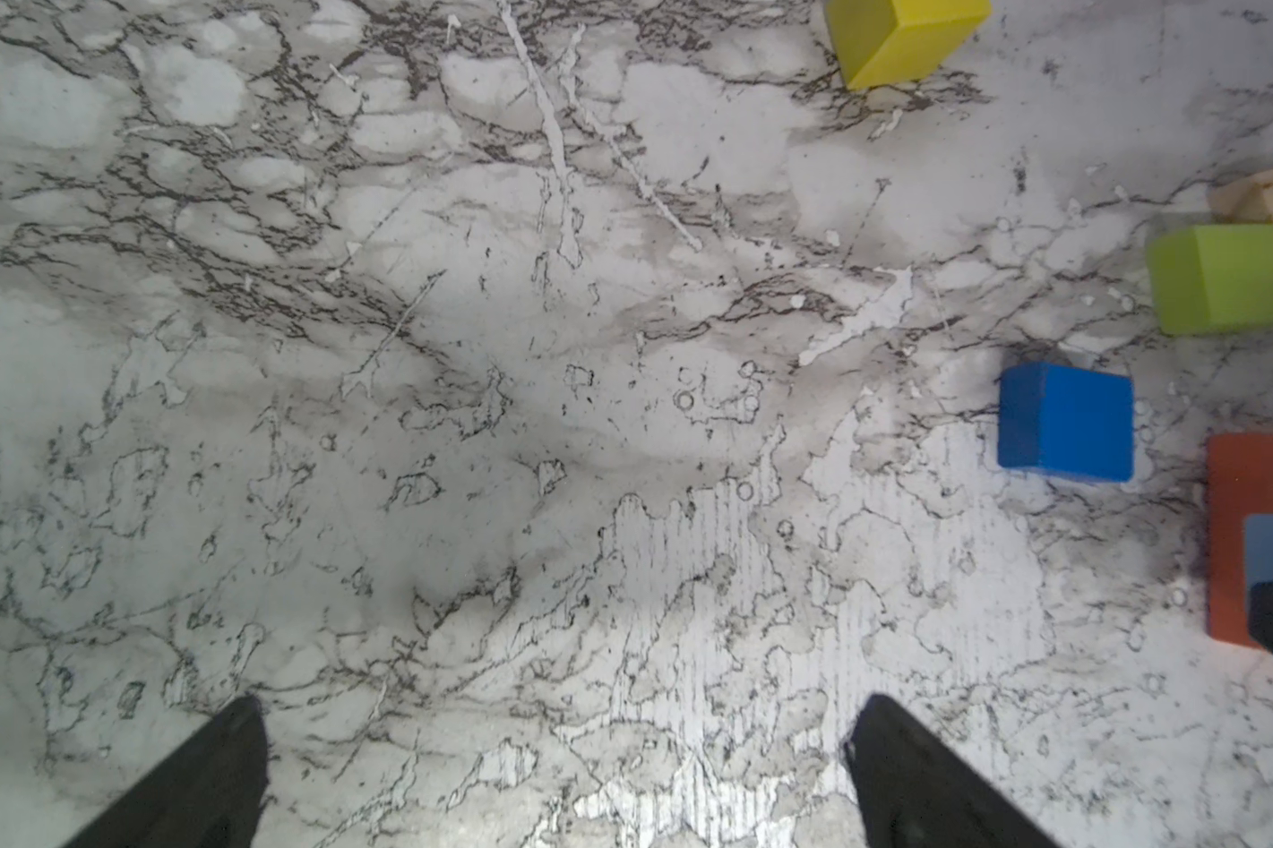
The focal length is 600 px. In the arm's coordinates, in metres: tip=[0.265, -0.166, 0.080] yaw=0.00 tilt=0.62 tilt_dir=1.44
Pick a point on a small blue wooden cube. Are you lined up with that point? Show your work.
Small blue wooden cube: at (1064, 433)
Going straight down, the gripper lands at: (523, 626)
Error right in the picture: about 0.156 m
Error up in the picture: about 0.050 m
Picture right, in the arm's axes = (cos(yaw), sin(yaw)) = (cos(0.00), sin(0.00)) = (1.000, 0.000)
Picture up, in the arm's axes = (-sin(yaw), cos(yaw)) = (0.000, 1.000)
Move = error right * picture right + error up * picture up = 0.156 * (1.000, 0.000) + 0.050 * (0.000, 1.000) = (0.156, 0.050) m
Goal = tip + move = (0.265, -0.166) + (0.156, 0.050) = (0.421, -0.116) m
Length of the move = sqrt(0.156^2 + 0.050^2) = 0.164 m
Lined up (within 0.02 m)? 0.164 >= 0.02, so no
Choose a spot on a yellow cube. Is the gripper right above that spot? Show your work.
Yellow cube: at (909, 4)
Going straight down, the gripper lands at: (523, 626)
Error right in the picture: about 0.110 m
Error up in the picture: about 0.165 m
Picture right, in the arm's axes = (cos(yaw), sin(yaw)) = (cos(0.00), sin(0.00)) = (1.000, 0.000)
Picture up, in the arm's axes = (-sin(yaw), cos(yaw)) = (0.000, 1.000)
Move = error right * picture right + error up * picture up = 0.110 * (1.000, 0.000) + 0.165 * (0.000, 1.000) = (0.110, 0.165) m
Goal = tip + move = (0.265, -0.166) + (0.110, 0.165) = (0.375, -0.001) m
Length of the move = sqrt(0.110^2 + 0.165^2) = 0.198 m
Lined up (within 0.02 m)? 0.198 >= 0.02, so no
